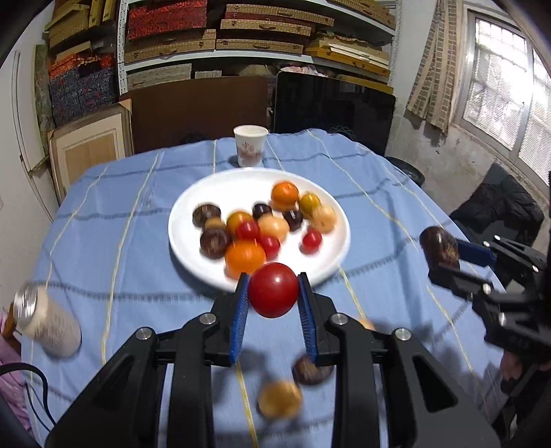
width (the red tomato)	1.1in
3D distance between the paper cup at (x=250, y=145) and the white plate at (x=193, y=207)	7.3in
range to the white plate	12.4in
nearer item, the red tomato vs the paper cup	the red tomato
